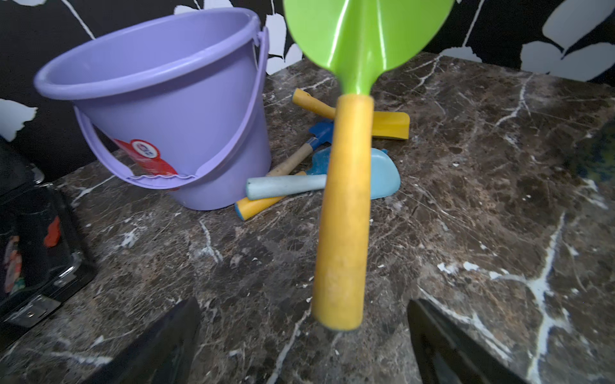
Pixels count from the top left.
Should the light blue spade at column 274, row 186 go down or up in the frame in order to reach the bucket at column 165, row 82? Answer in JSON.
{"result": "up"}
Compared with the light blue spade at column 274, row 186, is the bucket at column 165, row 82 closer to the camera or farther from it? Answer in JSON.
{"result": "closer"}
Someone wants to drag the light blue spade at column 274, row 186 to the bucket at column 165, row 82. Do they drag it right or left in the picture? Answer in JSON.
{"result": "left"}
